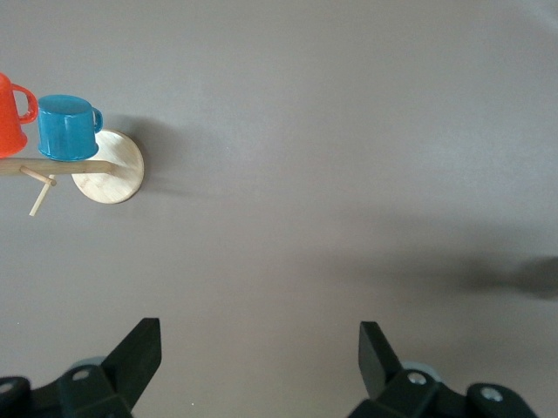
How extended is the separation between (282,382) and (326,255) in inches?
10.40

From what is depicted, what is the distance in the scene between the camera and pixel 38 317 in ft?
2.131

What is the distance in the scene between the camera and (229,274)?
24.56 inches

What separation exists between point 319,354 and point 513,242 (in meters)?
0.404

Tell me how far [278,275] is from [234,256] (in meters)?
0.087

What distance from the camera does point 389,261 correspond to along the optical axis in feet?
1.997

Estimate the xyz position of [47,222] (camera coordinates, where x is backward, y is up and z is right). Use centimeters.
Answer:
(-62.6, -1.8, -43.8)

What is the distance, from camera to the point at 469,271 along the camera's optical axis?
60.5 centimetres

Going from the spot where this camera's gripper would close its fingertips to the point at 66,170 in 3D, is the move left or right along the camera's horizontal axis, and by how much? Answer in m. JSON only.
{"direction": "left", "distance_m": 0.299}

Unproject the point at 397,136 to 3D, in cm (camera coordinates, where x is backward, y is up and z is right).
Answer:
(-58.2, 13.2, 19.9)

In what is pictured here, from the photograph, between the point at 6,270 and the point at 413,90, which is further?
the point at 6,270

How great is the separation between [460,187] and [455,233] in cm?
8.2

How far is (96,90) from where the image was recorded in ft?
1.944

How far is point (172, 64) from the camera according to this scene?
58.2 centimetres

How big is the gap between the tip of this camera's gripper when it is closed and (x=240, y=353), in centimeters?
52.6

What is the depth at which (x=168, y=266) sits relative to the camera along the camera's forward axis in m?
0.627

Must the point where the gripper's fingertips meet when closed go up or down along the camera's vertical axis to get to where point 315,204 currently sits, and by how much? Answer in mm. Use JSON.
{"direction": "up", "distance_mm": 77}

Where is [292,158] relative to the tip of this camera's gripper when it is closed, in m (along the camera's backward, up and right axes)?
(-0.429, 0.158, 0.029)

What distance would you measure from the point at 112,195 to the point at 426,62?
0.591m

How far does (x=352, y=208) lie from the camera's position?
0.600 meters

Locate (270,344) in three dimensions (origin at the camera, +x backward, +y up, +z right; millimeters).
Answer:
(-637, -249, -21)

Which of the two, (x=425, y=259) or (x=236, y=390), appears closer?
(x=425, y=259)

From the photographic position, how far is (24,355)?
660mm

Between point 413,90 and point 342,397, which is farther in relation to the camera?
point 342,397

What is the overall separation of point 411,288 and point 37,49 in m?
0.790
